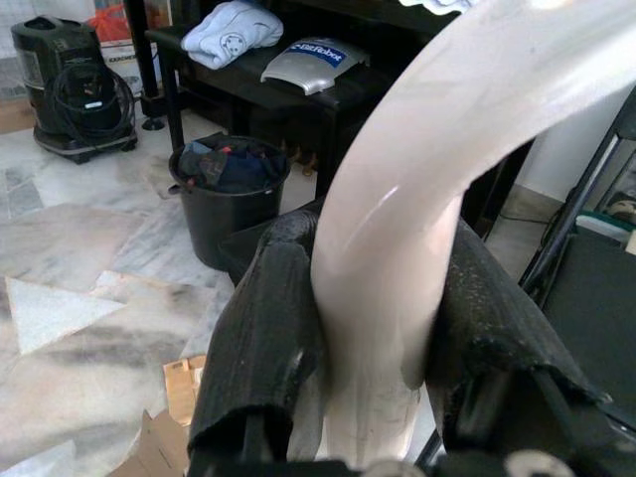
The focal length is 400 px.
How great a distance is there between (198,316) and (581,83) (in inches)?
38.01

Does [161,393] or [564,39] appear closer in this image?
[564,39]

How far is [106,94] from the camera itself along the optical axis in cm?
128.0

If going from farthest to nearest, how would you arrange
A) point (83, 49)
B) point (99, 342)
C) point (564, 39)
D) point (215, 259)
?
point (83, 49) > point (215, 259) > point (99, 342) > point (564, 39)

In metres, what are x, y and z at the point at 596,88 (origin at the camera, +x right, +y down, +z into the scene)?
(0.047, -0.023, 0.068)

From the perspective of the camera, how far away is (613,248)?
69.3cm

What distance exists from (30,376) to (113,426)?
0.213 m

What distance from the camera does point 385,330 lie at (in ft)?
0.204

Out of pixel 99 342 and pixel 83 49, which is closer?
pixel 99 342

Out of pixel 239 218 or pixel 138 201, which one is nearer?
pixel 239 218

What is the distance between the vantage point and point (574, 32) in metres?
0.064

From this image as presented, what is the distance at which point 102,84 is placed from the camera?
125.7 cm

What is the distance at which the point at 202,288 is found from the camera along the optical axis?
99.9 centimetres

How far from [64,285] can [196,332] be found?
35.3 centimetres

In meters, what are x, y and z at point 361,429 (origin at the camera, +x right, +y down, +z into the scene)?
(0.008, 0.042, 0.080)

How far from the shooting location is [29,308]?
2.927ft

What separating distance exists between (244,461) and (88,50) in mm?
1477

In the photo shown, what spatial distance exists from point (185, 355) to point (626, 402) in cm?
77.5

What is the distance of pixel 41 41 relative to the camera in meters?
1.165

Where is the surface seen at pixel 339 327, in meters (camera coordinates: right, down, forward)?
(0.003, 0.017, 0.064)

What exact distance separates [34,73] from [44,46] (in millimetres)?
97

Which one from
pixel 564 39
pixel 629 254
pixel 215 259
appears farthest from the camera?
pixel 215 259

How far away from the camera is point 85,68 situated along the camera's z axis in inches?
47.78
